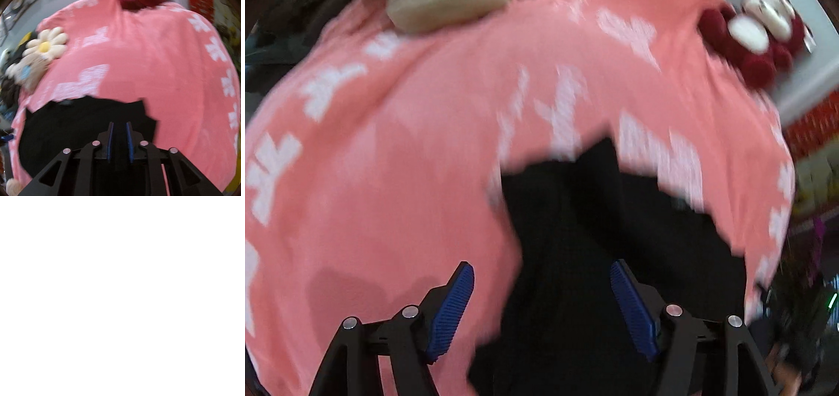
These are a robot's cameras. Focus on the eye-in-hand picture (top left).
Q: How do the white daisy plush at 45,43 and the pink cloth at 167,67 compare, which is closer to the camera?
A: The pink cloth
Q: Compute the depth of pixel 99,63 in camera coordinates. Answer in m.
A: ~0.362 meters
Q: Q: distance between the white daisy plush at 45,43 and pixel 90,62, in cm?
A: ~78.8 centimeters
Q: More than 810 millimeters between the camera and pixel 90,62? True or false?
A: False
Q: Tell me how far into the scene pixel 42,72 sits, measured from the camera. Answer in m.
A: ~0.489 meters
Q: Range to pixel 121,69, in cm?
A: ~31.7 centimeters
